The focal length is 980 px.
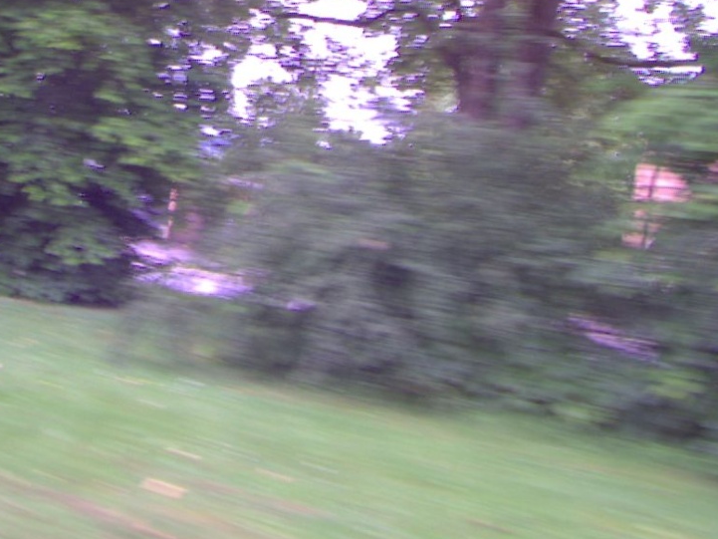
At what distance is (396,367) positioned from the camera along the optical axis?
316 inches

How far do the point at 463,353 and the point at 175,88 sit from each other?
7.67 metres

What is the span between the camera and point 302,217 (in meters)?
7.77

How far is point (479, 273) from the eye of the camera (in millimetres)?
9161

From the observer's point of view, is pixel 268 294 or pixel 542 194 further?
pixel 542 194

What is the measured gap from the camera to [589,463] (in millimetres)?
6770

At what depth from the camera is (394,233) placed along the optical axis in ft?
25.5

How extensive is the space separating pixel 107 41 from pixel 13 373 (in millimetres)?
5430

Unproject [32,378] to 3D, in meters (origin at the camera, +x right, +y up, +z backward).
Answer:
(-2.36, -0.76, -6.87)

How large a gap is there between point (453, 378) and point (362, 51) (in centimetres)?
1339

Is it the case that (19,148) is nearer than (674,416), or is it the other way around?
(674,416)

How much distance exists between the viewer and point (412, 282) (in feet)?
28.6

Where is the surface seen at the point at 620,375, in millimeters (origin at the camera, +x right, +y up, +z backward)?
(1819, -720, -7522)

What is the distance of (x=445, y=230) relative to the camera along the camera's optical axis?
307 inches

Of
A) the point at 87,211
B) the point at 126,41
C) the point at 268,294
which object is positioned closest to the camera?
the point at 268,294

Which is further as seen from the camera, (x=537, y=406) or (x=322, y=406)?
(x=537, y=406)

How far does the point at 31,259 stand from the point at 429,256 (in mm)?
6611

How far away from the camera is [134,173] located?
42.1 ft

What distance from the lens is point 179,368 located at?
822 cm

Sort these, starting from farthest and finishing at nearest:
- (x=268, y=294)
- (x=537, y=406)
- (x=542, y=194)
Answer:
(x=542, y=194), (x=537, y=406), (x=268, y=294)

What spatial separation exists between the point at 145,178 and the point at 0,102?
87.1 inches

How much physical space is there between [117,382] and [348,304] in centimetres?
183

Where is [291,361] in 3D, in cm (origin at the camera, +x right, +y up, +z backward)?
(-60, -74, -838)
